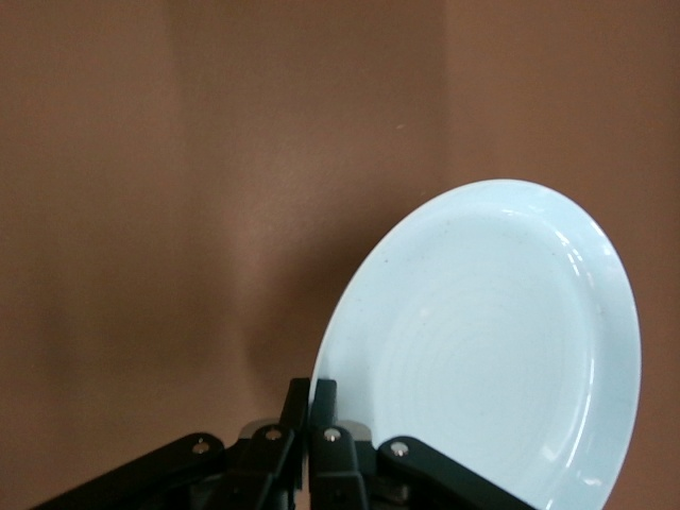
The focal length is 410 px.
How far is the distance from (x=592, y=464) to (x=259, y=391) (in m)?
0.184

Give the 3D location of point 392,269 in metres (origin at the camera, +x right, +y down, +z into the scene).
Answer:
(0.020, 0.005, 0.165)

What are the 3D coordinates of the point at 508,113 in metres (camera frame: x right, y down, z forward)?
(0.119, -0.103, 0.293)

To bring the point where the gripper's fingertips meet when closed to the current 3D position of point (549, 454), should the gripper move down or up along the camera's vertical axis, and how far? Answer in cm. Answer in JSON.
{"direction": "down", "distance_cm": 4.2}

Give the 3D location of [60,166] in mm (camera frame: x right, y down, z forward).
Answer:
(-155, -49, 223)

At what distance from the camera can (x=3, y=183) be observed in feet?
0.709

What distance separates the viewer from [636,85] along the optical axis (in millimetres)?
323

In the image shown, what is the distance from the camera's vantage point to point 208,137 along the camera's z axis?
0.242 m

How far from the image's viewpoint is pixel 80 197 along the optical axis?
225 millimetres

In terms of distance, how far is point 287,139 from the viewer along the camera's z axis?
0.254m

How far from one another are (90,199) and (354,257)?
15.6 cm

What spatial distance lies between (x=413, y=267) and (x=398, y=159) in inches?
4.93

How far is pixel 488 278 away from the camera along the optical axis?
0.182 metres

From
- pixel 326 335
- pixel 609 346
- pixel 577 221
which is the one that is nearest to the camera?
pixel 326 335

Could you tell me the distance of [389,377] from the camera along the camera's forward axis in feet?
0.556

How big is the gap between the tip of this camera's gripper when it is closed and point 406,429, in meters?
0.041

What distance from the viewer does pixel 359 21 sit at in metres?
0.264

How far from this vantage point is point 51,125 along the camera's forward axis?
0.221 meters

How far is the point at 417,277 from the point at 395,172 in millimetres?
121

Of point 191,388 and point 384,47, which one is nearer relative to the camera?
point 191,388

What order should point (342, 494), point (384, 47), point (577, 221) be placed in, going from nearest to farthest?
point (342, 494)
point (577, 221)
point (384, 47)

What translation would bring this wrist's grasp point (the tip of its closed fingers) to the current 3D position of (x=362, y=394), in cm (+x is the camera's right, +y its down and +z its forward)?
(1.9, -0.4, 0.1)

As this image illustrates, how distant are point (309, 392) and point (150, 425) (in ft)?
0.467

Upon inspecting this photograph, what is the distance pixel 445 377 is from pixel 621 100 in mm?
283

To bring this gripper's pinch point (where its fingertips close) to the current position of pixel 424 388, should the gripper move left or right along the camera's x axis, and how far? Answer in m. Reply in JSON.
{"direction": "right", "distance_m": 0.046}

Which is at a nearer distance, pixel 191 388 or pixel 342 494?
pixel 342 494

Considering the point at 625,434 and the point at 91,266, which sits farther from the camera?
the point at 91,266
